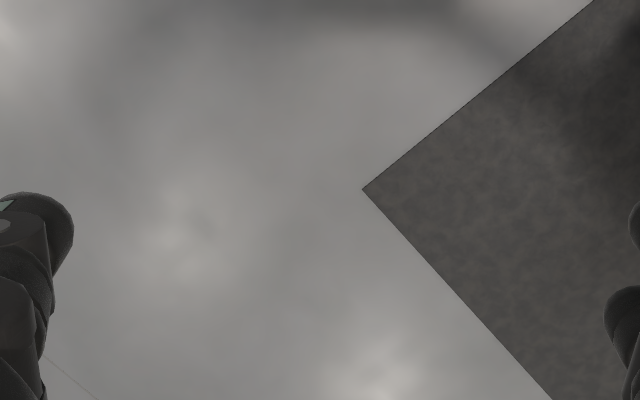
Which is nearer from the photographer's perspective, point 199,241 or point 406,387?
point 199,241

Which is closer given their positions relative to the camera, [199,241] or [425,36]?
[425,36]

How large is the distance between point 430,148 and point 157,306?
103.5cm

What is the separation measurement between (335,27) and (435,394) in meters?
1.275

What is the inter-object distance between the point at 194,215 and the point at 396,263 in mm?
658

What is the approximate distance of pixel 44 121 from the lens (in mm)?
1547

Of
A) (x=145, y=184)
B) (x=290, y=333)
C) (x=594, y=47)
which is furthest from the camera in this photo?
(x=290, y=333)

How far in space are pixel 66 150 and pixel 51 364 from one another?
807mm

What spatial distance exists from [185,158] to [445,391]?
1.187 m

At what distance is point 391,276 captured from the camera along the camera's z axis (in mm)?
1670

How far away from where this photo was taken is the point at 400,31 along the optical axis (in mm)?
1418

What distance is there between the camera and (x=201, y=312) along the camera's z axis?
1747mm

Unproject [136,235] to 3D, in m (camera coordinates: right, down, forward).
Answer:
(-0.588, 0.114, 1.661)

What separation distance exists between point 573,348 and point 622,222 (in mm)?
460

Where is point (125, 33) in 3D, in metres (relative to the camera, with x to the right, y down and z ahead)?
(-0.545, -0.466, 1.451)

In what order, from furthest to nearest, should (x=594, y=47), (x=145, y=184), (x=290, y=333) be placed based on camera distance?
(x=290, y=333) > (x=145, y=184) > (x=594, y=47)

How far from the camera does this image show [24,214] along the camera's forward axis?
13.4 centimetres

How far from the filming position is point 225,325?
1.760m

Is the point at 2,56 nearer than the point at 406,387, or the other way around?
the point at 2,56

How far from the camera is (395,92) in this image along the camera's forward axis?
1.473 metres

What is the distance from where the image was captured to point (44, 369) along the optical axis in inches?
73.04

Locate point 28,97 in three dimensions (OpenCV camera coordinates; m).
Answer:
(-0.858, -0.302, 1.525)

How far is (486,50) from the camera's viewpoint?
142.4cm
